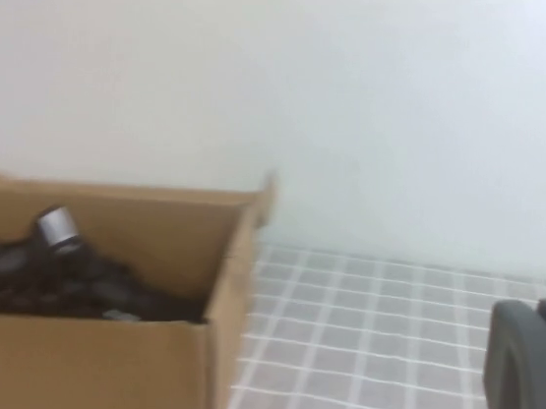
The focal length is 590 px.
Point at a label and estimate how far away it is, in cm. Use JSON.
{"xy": [58, 227], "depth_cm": 50.7}
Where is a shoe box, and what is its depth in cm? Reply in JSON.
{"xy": [94, 389], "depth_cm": 38.9}
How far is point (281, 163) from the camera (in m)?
0.709
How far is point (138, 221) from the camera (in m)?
0.549
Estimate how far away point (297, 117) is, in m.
0.680
